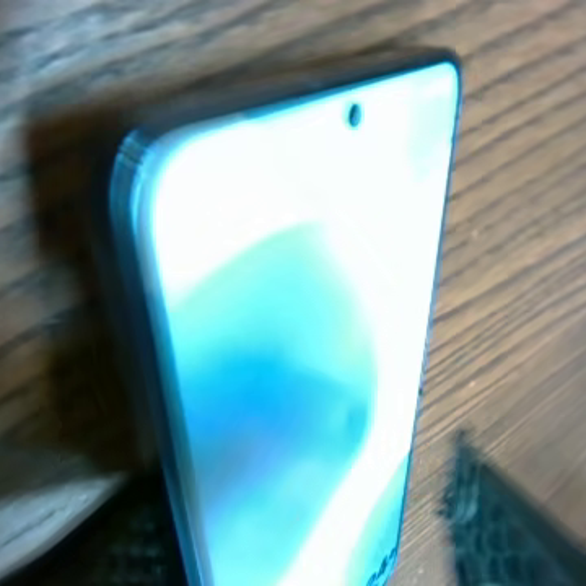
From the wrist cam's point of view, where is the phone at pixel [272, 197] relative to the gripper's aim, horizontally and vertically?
Left by 0.3 centimetres, then up by 5.3 centimetres
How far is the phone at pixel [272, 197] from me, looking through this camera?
Approximately 7.0 centimetres
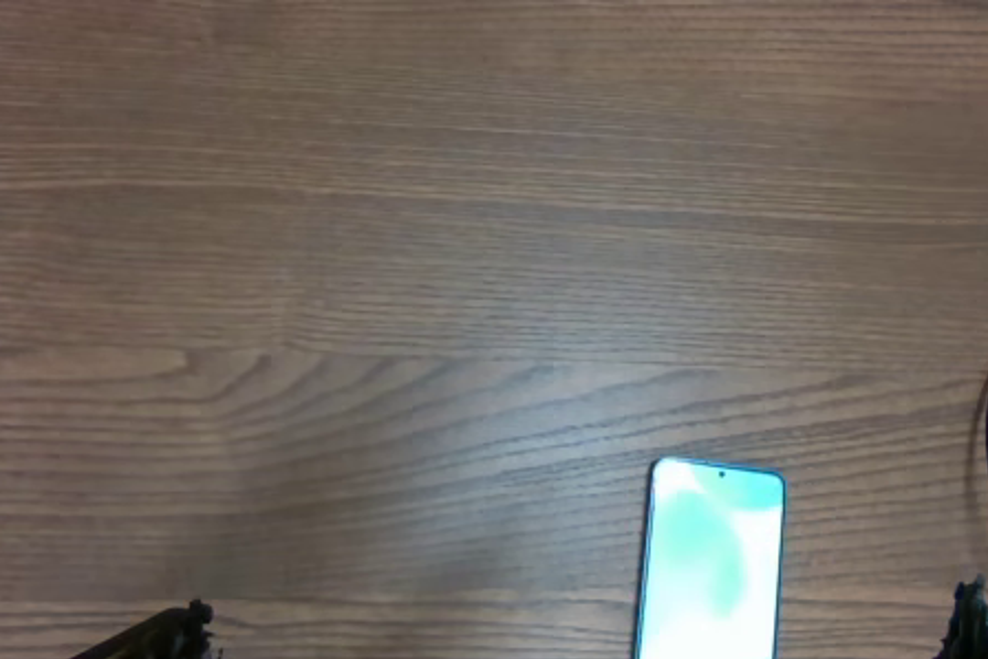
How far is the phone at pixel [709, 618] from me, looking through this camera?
Approximately 37.4 centimetres
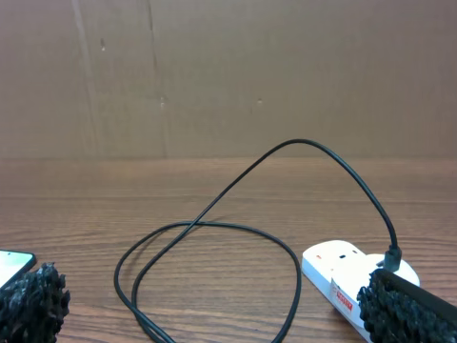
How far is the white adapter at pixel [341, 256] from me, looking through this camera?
Approximately 32.5 centimetres
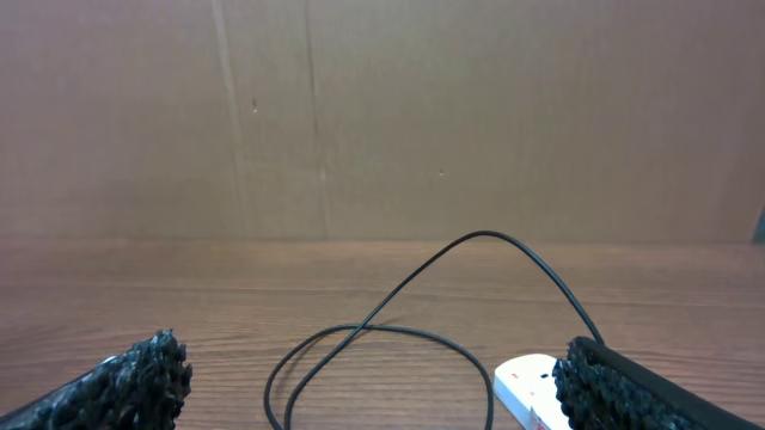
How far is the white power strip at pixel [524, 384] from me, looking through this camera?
Approximately 32.3 centimetres
